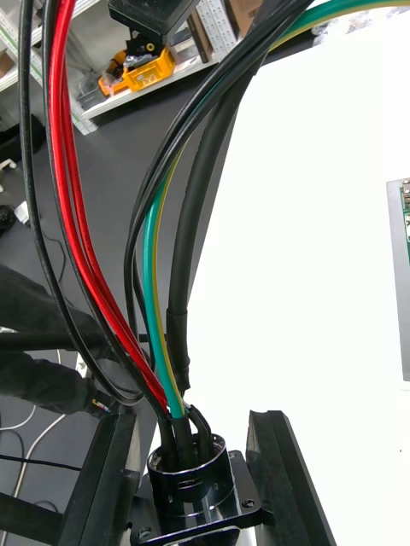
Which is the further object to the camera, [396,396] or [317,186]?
[317,186]

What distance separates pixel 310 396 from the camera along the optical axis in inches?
13.87

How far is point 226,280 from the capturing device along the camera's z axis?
0.49m

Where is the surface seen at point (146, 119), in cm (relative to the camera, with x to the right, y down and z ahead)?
(-43.1, -118.9, 259.1)

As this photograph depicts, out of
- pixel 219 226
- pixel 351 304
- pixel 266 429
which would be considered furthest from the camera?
pixel 219 226

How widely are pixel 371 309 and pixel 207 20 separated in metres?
2.36

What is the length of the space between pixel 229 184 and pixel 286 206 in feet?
0.45

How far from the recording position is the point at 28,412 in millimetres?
1586

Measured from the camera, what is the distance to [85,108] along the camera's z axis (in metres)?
2.70

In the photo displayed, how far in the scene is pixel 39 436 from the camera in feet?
4.81

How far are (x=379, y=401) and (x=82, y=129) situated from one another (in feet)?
10.12

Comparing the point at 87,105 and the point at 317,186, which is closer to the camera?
the point at 317,186

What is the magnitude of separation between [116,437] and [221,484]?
3.0 centimetres

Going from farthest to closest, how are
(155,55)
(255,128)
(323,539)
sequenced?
(155,55) > (255,128) > (323,539)

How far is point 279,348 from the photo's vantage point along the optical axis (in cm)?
40.0

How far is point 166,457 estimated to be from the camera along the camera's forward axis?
0.09 meters

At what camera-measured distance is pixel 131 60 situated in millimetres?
2355

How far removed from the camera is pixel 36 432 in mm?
1494

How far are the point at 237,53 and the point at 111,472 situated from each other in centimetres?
9.7

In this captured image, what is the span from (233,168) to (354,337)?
0.40 m

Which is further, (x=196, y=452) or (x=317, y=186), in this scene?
(x=317, y=186)

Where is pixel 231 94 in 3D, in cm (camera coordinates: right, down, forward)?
(0.7, -4.0, 7.5)

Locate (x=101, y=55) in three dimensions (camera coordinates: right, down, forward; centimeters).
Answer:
(-81.4, -174.8, 267.9)
